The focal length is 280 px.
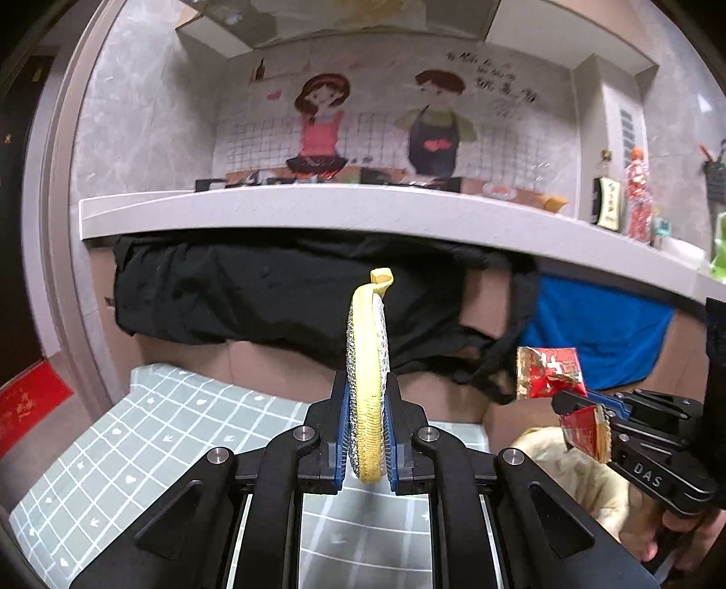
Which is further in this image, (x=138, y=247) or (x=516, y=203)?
(x=516, y=203)

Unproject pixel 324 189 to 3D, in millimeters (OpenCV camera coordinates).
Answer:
(-46, -136, 304)

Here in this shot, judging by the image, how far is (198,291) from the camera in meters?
0.388

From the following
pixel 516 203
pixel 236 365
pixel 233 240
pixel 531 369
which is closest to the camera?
pixel 531 369

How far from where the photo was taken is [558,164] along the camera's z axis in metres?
0.695

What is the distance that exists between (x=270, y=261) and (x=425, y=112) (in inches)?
29.74

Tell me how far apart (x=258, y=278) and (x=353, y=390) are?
296mm

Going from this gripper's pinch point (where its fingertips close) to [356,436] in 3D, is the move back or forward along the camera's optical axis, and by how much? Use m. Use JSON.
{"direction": "back", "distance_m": 0.032}

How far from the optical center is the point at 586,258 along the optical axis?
0.890 feet

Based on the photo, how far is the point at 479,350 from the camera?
32.2 centimetres

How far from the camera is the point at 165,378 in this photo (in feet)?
1.416

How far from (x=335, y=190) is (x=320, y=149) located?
66.7cm

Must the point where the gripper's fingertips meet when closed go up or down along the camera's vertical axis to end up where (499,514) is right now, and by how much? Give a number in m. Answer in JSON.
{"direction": "down", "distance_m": 0.019}

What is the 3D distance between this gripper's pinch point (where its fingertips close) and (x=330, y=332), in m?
0.212

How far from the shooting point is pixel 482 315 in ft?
1.124

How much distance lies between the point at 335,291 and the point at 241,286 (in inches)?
5.46

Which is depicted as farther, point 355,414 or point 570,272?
point 570,272

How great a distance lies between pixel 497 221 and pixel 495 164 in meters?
0.650

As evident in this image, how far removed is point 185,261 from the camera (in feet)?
1.234

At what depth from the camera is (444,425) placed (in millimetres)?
397

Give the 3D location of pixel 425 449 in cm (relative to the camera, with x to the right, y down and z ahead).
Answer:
(1.7, 4.1, 7.0)

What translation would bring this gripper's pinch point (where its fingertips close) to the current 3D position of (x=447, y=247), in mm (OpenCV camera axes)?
(91, -99, 159)

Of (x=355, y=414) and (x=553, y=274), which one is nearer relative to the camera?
(x=355, y=414)

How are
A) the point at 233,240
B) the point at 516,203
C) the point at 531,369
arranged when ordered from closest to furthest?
the point at 531,369 < the point at 233,240 < the point at 516,203

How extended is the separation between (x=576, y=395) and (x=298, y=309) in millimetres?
310

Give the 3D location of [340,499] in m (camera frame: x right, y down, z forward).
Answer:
(-0.028, 0.228, 0.272)

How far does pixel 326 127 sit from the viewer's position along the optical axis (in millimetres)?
798
